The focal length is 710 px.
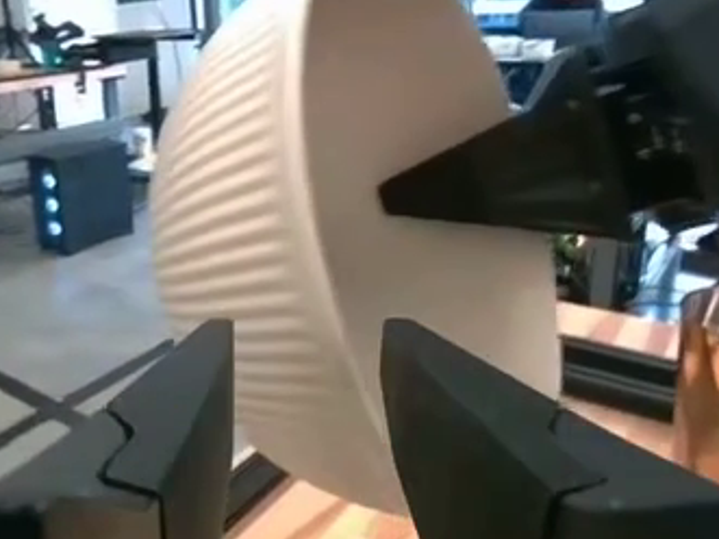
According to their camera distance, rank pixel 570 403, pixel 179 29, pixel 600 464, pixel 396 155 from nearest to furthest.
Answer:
pixel 600 464 < pixel 396 155 < pixel 570 403 < pixel 179 29

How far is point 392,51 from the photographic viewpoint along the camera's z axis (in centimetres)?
23.1

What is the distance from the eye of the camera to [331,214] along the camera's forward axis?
23.6cm

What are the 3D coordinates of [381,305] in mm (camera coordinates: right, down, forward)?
(6, 12, 241)

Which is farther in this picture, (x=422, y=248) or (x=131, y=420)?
(x=422, y=248)

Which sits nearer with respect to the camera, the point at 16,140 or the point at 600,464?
the point at 600,464

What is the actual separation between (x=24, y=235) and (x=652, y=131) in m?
3.742

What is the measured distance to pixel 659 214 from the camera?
0.717 ft

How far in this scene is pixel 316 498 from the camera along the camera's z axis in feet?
1.570

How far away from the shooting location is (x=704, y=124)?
0.156 meters

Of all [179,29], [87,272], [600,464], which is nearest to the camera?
[600,464]

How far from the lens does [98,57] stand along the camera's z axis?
356.9 cm

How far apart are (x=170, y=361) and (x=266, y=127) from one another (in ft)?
0.187

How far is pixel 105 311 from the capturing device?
8.777 feet

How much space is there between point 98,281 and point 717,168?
3.047 metres

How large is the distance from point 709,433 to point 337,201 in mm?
259

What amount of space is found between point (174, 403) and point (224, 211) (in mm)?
69

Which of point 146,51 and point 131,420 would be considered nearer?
point 131,420

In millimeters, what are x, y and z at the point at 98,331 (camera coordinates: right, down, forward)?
(-975, 234, 2533)

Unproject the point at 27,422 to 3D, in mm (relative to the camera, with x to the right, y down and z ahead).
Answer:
(-969, 451, 1953)

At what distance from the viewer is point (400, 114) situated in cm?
24.1

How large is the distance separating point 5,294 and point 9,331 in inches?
15.14

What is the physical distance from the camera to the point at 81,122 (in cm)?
361.3
